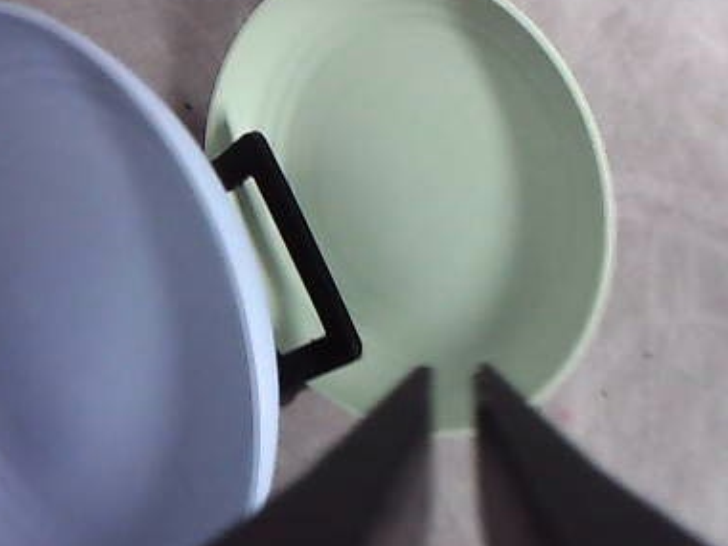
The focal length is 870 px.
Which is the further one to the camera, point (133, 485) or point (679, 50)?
point (679, 50)

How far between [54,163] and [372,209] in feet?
0.449

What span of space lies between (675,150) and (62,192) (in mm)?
492

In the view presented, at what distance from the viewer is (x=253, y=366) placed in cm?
24.2

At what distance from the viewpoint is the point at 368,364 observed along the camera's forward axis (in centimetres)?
39.2

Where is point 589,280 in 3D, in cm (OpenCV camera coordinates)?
(8.3, 0.3, 31.5)

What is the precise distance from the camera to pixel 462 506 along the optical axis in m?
0.460

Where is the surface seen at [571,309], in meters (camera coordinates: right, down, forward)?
(0.078, 0.014, 0.323)

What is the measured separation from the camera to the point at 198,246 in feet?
0.828

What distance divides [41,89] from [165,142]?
76mm

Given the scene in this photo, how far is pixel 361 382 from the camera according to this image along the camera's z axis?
0.395 metres

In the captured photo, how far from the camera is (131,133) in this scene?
0.263 m

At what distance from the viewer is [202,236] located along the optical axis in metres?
0.247

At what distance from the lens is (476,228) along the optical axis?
35.6cm

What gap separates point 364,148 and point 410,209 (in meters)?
0.034

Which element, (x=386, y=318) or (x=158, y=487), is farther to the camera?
(x=386, y=318)

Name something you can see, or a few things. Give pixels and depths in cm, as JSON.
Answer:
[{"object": "blue plate", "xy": [37, 294], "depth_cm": 31.1}, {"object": "green plate", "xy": [420, 177], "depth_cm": 36.6}]

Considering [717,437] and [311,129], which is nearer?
[311,129]
